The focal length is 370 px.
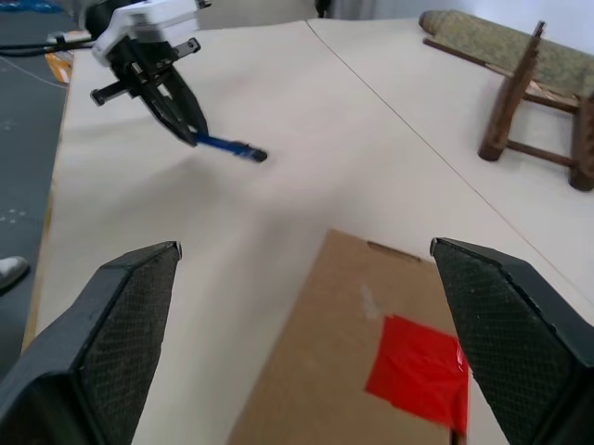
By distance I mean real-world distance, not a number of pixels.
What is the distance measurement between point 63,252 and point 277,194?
18.0 centimetres

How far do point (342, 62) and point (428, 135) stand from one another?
0.218 meters

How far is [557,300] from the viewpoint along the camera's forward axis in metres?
0.065

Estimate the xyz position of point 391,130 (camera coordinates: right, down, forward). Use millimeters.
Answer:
(120, -109, 438)

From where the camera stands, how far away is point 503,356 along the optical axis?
70 mm

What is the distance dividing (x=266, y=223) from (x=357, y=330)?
148 mm

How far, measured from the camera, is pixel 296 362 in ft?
0.570

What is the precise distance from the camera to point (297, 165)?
0.373 m

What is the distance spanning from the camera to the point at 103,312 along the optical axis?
0.203 feet

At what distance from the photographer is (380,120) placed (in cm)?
45.3

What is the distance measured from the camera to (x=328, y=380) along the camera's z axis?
0.168m

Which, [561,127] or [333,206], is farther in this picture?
[561,127]

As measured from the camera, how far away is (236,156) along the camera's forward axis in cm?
37.3

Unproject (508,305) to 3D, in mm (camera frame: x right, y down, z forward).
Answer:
(42, 16, 69)

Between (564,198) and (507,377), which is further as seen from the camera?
(564,198)

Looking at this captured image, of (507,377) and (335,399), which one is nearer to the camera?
(507,377)

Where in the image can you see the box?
(316, 371)

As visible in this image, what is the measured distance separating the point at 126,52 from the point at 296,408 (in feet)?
0.936
